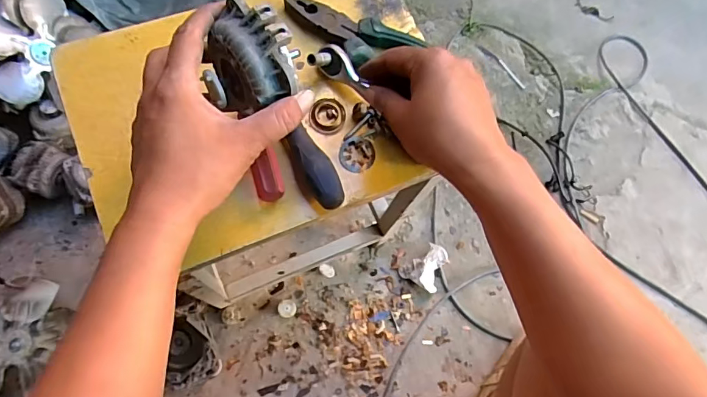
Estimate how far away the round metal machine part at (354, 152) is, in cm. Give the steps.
Endpoints: (338, 155), (375, 155)
Actual size ≈ 3.4 cm
Apparent size = 375 - 338 = 37 px
Focal length ≈ 460 px
Distance = focal length × actual size / apparent size = 460 × 3.4 / 37 = 42.3 cm
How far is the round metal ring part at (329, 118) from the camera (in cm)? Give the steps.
Endpoints: (309, 116), (346, 116)
Actual size ≈ 3.4 cm
Apparent size = 346 - 309 = 37 px
Distance = focal length × actual size / apparent size = 460 × 3.4 / 37 = 42.3 cm
